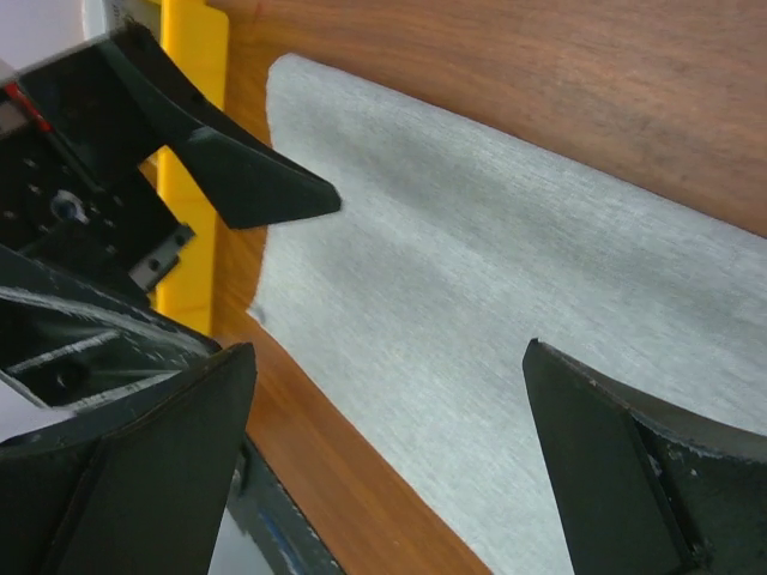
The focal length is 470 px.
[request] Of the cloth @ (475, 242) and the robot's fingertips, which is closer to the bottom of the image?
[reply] The robot's fingertips
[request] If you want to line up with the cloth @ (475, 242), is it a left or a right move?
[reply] Right
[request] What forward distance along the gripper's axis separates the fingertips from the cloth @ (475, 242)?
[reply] 112 mm
